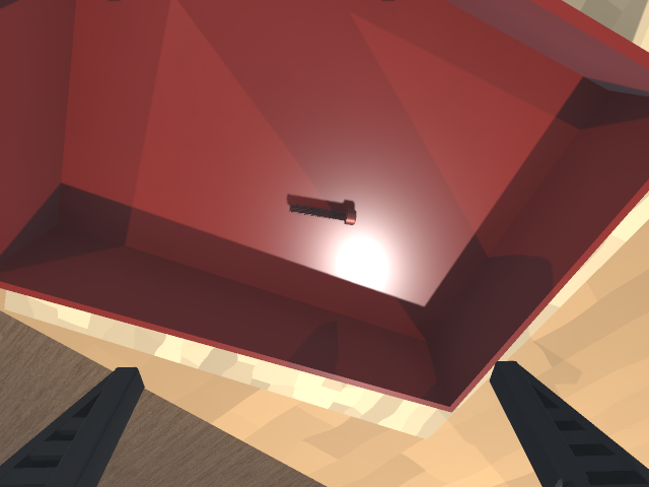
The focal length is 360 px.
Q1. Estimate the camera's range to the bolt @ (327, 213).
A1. About 20.9 centimetres from the camera.

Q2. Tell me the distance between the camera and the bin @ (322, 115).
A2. I'd say 19.0 centimetres.

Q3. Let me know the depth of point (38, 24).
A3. It's roughly 14.6 centimetres from the lens.

